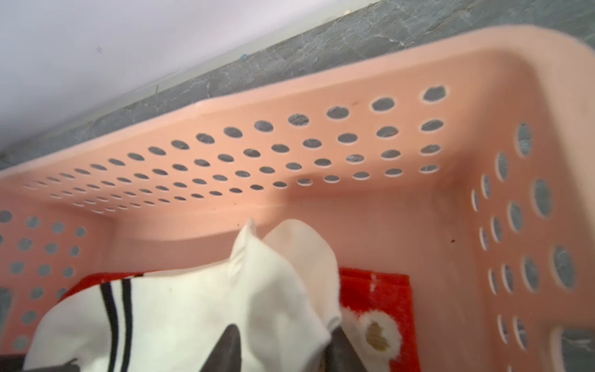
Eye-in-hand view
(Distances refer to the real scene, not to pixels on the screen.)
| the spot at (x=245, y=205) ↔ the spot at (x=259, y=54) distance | 12.5 centimeters. |
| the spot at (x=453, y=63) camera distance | 7.5 centimeters. |
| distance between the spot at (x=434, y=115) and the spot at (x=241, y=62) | 18.2 centimeters. |
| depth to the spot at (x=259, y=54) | 22.4 centimeters. |
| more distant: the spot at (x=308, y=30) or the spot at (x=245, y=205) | The spot at (x=308, y=30). |
